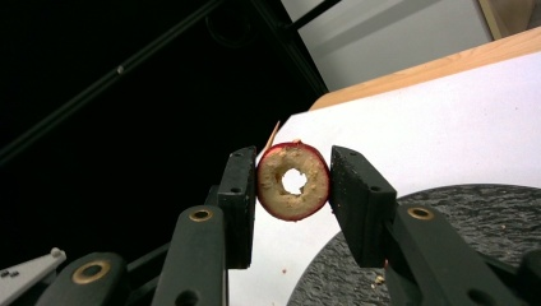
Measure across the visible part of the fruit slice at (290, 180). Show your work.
Real span ≈ 2.3 cm
Opposite edges: (258, 182), (328, 178)
Span in the image = √((328 − 258)² + (182 − 178)²) = 70 px
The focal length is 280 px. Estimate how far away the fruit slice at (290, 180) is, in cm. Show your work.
Distance from the camera = focal length × real span ÷ span in the image = 280 × 2.3 ÷ 70 = 9.2 cm
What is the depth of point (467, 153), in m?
0.232
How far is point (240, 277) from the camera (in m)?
0.304
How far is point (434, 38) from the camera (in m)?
1.240
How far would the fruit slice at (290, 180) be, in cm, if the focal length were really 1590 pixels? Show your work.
Distance from the camera = focal length × real span ÷ span in the image = 1590 × 2.3 ÷ 70 = 52.2 cm
